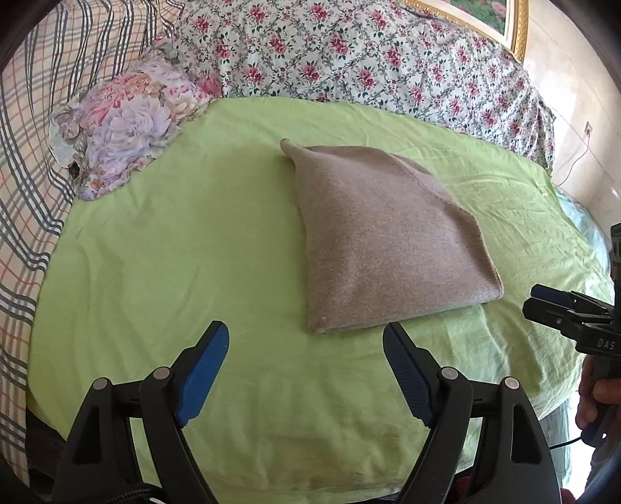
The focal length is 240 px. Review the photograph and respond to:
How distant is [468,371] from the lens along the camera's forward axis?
18.0 centimetres

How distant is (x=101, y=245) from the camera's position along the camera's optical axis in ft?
0.748

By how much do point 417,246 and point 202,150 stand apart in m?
0.412

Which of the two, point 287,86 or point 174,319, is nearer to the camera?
point 174,319

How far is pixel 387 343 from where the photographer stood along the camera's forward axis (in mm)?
113

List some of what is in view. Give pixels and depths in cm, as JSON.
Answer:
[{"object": "beige knit garment", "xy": [380, 240], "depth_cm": 21.3}, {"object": "floral pillow", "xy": [128, 128], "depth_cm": 32.1}, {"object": "green sheet", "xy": [194, 252], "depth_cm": 24.5}, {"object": "rose-patterned cover", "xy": [369, 58], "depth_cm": 42.6}]

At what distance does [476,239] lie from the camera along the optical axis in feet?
0.815

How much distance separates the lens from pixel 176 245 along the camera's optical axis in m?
0.248

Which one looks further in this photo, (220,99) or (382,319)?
(220,99)

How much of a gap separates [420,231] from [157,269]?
0.937ft

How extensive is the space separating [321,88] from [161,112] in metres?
0.404

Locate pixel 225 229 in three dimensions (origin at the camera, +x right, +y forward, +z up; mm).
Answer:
(-97, 272, 37)

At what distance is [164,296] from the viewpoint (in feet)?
0.672

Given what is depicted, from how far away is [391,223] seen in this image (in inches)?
8.84

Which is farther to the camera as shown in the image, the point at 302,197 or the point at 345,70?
the point at 345,70

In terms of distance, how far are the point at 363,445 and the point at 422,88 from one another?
2.477ft

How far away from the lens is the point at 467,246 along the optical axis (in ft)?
0.824

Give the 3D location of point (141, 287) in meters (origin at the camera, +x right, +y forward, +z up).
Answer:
(-0.172, 0.206, -0.028)
